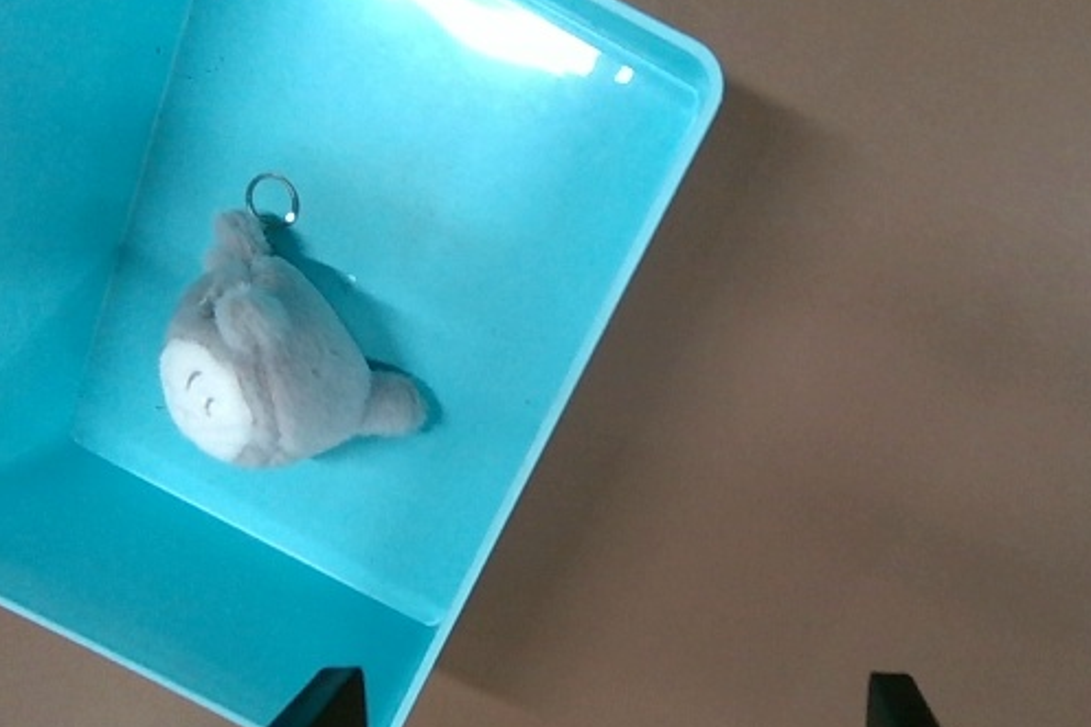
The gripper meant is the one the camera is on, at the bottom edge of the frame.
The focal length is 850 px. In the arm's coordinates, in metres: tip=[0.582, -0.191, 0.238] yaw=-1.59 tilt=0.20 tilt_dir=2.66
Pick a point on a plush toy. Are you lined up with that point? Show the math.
Plush toy: at (271, 383)
Spot straight below the gripper: (694, 392)
Gap right in the image: about -0.165 m
Gap up in the image: about 0.023 m
Image right, in the arm's axes = (cos(yaw), sin(yaw)) = (cos(-1.59), sin(-1.59)) = (-0.019, -1.000)
Image up, in the arm's axes = (-sin(yaw), cos(yaw)) = (1.000, -0.019)
Move = gap right * image right + gap up * image up = -0.165 * (-0.019, -1.000) + 0.023 * (1.000, -0.019) = (0.026, 0.165) m
Target = tip + move = (0.582, -0.191) + (0.026, 0.165) = (0.608, -0.026) m
Distance to move = sqrt(0.026^2 + 0.165^2) = 0.167 m
Lined up (within 0.02 m)? 0.167 >= 0.02, so no
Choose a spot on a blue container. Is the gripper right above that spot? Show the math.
Blue container: at (183, 27)
Spot straight below the gripper: (694, 392)
Gap right in the image: about -0.222 m
Gap up in the image: about 0.167 m
Image right, in the arm's axes = (cos(yaw), sin(yaw)) = (cos(-1.59), sin(-1.59)) = (-0.019, -1.000)
Image up, in the arm's axes = (-sin(yaw), cos(yaw)) = (1.000, -0.019)
Move = gap right * image right + gap up * image up = -0.222 * (-0.019, -1.000) + 0.167 * (1.000, -0.019) = (0.171, 0.219) m
Target = tip + move = (0.582, -0.191) + (0.171, 0.219) = (0.753, 0.028) m
Distance to move = sqrt(0.171^2 + 0.219^2) = 0.278 m
Lined up (within 0.02 m)? 0.278 >= 0.02, so no
